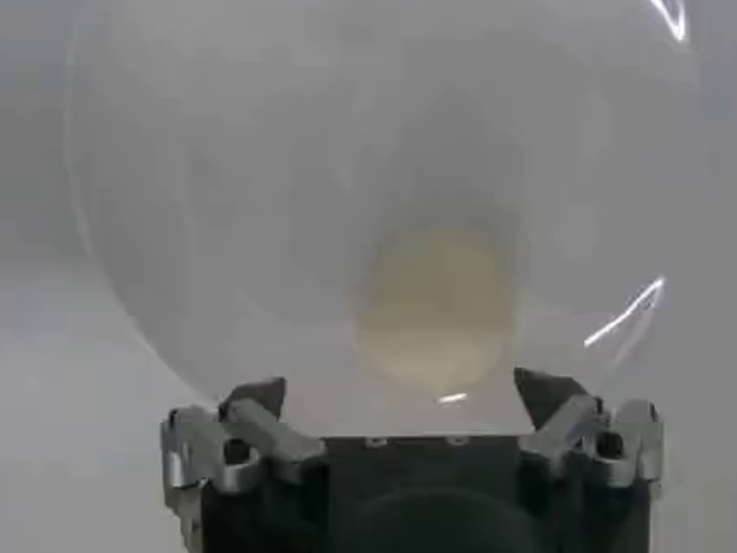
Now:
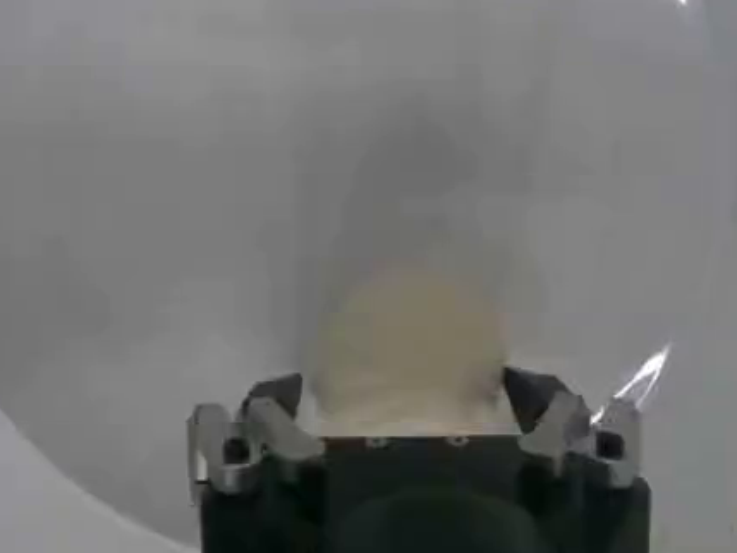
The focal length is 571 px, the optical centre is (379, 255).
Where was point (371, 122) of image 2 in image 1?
[414, 115]
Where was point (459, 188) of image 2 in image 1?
[481, 174]
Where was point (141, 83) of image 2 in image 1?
[233, 69]
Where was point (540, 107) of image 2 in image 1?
[552, 112]
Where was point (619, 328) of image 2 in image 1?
[605, 302]
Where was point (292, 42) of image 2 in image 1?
[356, 44]
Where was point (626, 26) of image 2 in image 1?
[627, 51]
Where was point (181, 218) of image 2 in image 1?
[255, 182]
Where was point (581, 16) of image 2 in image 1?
[591, 40]
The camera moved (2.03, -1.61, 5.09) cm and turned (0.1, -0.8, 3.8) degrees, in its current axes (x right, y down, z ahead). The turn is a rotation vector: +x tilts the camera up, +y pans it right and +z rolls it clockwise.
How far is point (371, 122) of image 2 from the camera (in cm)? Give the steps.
In image 1: (414, 115)
Lens distortion: small
Without the rotation = (414, 115) rotated by (-0.1, 0.8, -3.8) degrees = (413, 114)
Parallax in x = 413 - 371 = 42 px
Pixels from centre = 413 - 379 = 34 px
Depth = (focal length · move right - pixels from centre · move ahead) / parallax = (571 · 2.03 - 34 · 5.09) / 42 = (1159.13 - 173.06) / 42 = 986.07 / 42 = 23.5 cm
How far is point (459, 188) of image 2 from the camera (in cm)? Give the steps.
In image 1: (481, 174)
Lens distortion: small
Without the rotation = (481, 174) rotated by (-0.1, 0.8, -3.8) degrees = (484, 168)
Parallax in x = 484 - 459 = 25 px
Pixels from centre = 484 - 379 = 105 px
Depth = (focal length · move right - pixels from centre · move ahead) / parallax = (571 · 2.03 - 105 · 5.09) / 25 = (1159.13 - 534.45) / 25 = 624.68 / 25 = 25.0 cm
